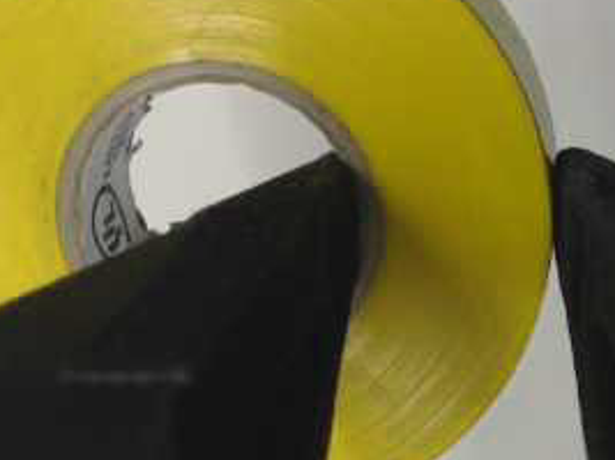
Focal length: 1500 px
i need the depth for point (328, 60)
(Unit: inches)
5.4
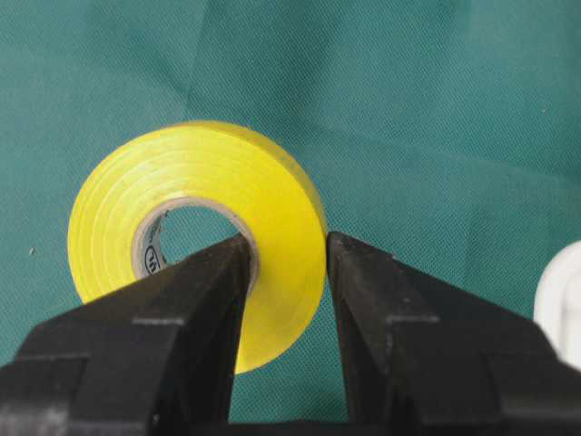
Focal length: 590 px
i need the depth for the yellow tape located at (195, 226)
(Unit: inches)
9.8
